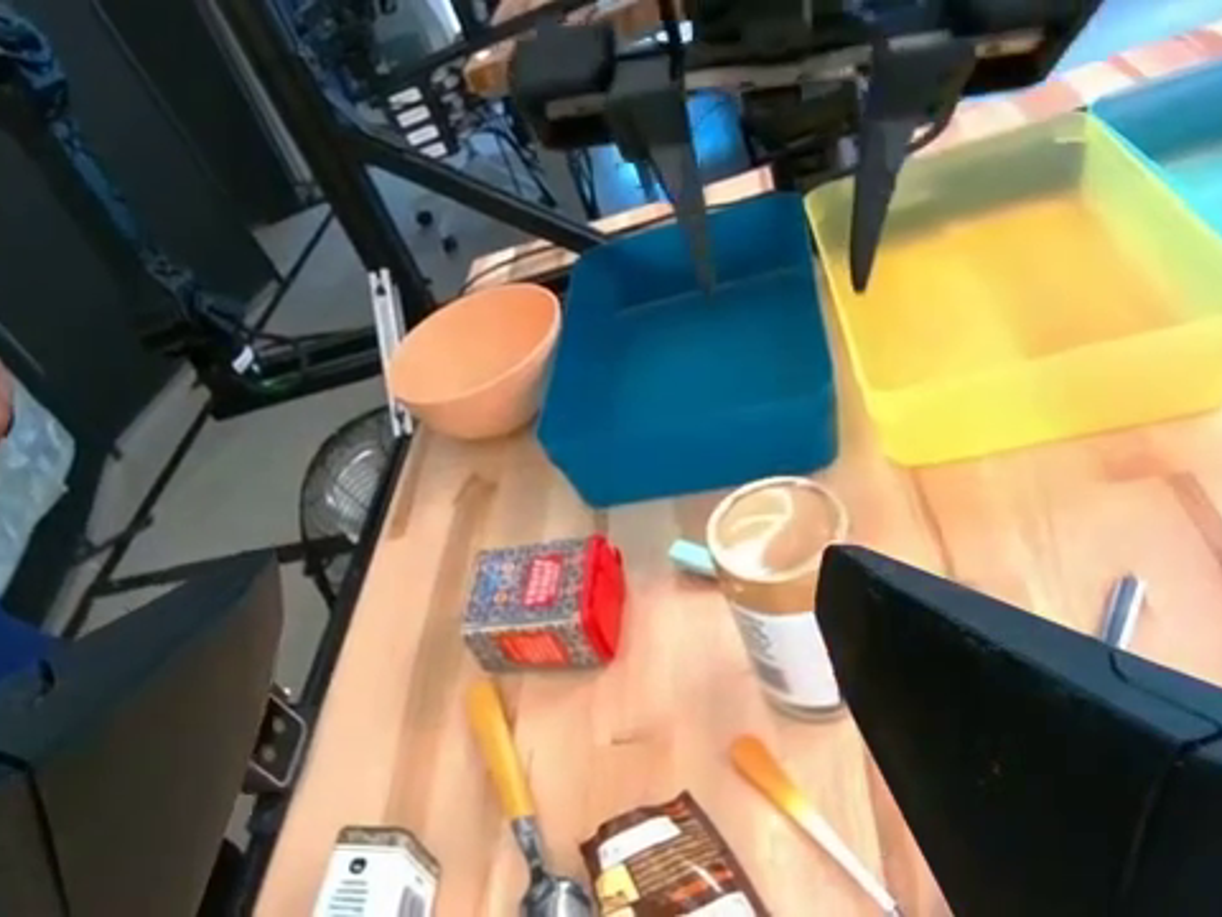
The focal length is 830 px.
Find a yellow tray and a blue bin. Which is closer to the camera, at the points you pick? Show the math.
Yellow tray: at (1060, 314), depth ≈ 51.8 cm
Blue bin: at (691, 383), depth ≈ 62.4 cm
Depths: 51.8 < 62.4
Closer: yellow tray
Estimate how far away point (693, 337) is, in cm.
66.5
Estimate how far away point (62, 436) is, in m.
2.794
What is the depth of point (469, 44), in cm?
170.0
